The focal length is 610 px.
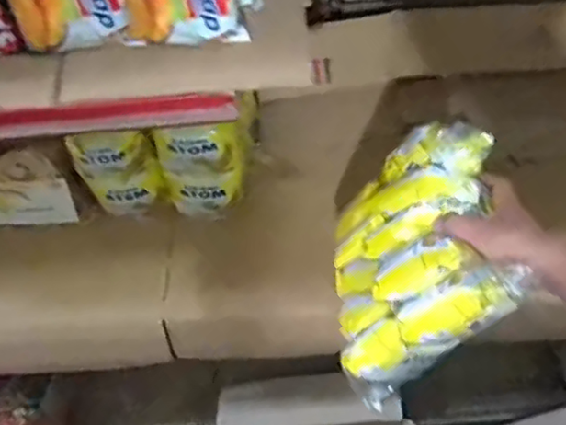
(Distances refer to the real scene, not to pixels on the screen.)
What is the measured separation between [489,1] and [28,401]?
1.020 metres

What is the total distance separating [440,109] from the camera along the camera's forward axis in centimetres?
96.0

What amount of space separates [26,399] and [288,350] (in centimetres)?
49.1

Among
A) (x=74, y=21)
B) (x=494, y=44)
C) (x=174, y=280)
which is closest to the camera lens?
(x=74, y=21)

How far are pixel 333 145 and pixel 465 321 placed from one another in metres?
0.500

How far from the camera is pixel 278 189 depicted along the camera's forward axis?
97.0cm

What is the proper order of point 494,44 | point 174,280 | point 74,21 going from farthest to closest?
point 494,44, point 174,280, point 74,21

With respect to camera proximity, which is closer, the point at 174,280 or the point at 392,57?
the point at 174,280

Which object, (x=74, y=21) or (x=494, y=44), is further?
(x=494, y=44)

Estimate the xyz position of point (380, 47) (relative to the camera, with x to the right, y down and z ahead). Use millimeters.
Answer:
(157, -258, 965)

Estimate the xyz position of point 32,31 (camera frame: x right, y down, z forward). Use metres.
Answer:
(-0.210, -0.152, 0.541)

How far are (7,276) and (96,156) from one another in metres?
0.281

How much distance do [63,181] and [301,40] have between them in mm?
409

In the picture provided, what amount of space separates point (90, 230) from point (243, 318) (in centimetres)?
26.0

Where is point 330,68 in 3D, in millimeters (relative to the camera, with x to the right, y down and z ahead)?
(78, -227, 977)

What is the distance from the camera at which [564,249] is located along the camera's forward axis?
1.709ft

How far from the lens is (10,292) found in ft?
3.091

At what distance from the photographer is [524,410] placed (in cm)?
111.1

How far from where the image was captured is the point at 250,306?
2.949 ft

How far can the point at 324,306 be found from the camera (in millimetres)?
925

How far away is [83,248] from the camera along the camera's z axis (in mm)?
929

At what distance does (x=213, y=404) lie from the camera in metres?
1.162
